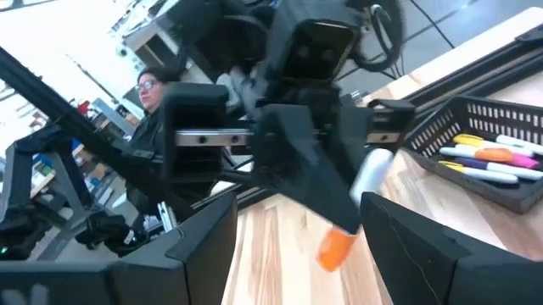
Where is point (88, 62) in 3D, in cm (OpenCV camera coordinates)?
(-217.0, -108.9, 323.4)

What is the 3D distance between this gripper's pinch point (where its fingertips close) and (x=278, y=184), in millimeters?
57

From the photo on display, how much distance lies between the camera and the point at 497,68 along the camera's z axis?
1.382 ft

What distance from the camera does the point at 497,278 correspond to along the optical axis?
49 millimetres

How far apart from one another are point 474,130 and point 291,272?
12.62 inches

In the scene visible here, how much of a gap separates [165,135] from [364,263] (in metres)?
0.291

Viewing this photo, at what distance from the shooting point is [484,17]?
2.099 metres

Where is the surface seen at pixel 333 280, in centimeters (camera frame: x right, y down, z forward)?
(7.8, 15.9, 34.7)

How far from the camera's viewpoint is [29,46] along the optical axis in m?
2.984

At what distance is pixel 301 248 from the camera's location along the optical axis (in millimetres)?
414

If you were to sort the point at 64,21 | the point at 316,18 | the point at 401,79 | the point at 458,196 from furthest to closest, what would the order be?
the point at 64,21, the point at 401,79, the point at 458,196, the point at 316,18

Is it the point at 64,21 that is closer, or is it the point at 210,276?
the point at 210,276

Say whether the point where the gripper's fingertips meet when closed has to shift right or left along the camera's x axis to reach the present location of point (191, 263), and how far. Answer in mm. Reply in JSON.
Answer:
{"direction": "left", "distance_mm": 29}

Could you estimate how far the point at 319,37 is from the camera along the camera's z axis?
16.9 centimetres

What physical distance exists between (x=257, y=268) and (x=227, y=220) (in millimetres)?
384

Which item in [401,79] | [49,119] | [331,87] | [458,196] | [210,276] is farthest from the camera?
[401,79]

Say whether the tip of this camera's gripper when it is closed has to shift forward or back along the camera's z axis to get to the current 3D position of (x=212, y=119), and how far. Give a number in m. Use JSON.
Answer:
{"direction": "forward", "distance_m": 0.058}

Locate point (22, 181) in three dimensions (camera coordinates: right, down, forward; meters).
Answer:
(-0.533, 0.059, 0.583)

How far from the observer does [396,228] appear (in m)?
0.080

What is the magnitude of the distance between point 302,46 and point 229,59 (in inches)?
3.12

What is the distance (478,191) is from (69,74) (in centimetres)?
401.2

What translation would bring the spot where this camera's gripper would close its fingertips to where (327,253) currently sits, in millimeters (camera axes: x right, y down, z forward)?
(20, 37, 43)

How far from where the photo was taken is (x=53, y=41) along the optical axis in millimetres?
3045

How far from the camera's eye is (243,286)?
1.398 ft

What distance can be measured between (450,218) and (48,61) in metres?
4.076

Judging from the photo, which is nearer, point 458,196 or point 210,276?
point 210,276
